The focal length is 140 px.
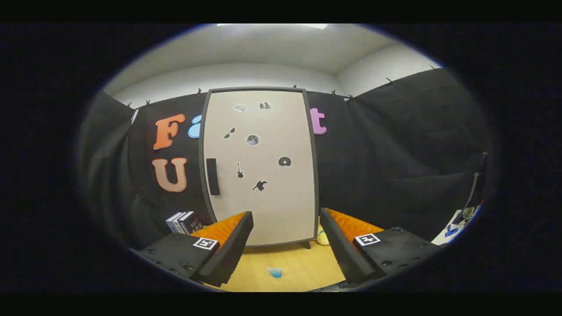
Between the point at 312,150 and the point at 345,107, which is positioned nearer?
the point at 312,150

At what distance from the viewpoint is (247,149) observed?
44.3cm

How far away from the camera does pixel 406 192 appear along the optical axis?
787mm

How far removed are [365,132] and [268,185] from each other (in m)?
1.15

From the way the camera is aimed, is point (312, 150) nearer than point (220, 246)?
No

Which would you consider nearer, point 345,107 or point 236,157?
point 236,157

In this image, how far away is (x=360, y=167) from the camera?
1.22 metres

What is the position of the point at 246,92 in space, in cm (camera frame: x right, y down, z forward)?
(-13.6, -29.3, 44.7)

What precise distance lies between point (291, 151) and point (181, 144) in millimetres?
861

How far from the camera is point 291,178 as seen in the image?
1.571 ft

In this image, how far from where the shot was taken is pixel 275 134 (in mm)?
466

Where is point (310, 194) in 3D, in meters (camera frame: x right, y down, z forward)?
(0.090, 0.126, 0.497)

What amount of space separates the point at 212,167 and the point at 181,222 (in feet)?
1.39

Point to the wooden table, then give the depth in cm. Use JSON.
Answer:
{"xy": [303, 263], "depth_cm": 47.3}

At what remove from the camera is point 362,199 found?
115.9 centimetres

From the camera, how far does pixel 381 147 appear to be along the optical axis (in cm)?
101.2

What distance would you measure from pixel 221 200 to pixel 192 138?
72.1 centimetres

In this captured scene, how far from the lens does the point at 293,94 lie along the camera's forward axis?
0.50 metres
